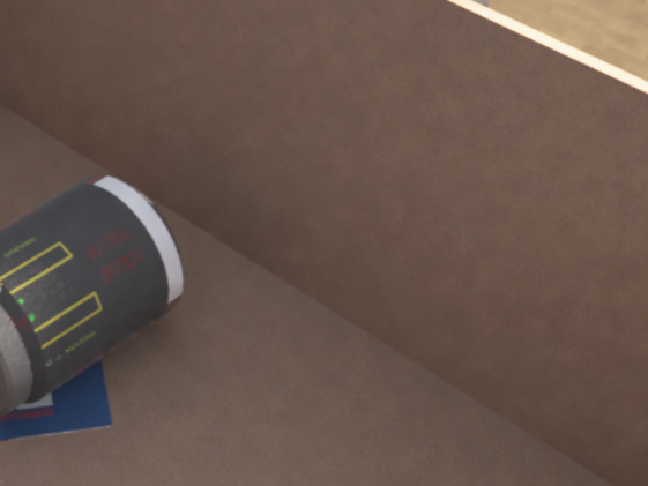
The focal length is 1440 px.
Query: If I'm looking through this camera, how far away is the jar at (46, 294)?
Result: 0.682 m
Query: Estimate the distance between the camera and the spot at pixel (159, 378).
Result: 0.748 m
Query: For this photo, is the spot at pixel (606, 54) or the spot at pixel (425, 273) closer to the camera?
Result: the spot at pixel (425, 273)
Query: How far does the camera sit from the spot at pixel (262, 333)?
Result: 0.779 m
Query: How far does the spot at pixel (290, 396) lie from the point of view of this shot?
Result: 0.744 m
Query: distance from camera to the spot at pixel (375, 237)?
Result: 0.742 m
